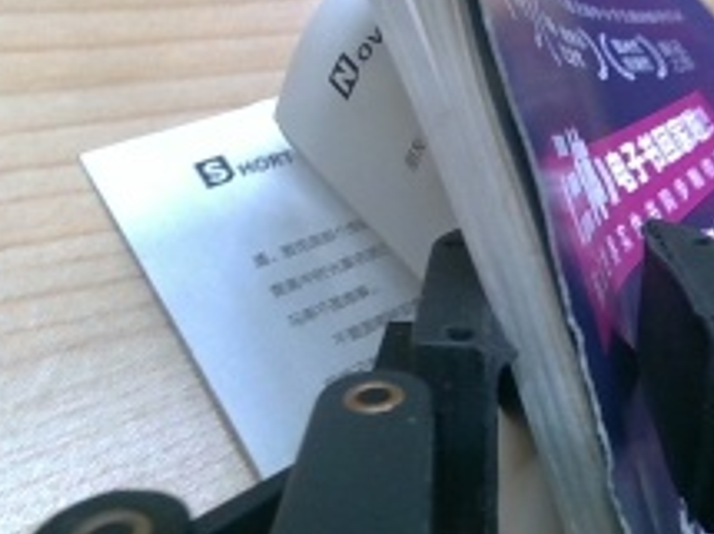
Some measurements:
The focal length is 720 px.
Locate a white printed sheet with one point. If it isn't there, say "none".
x=273, y=276

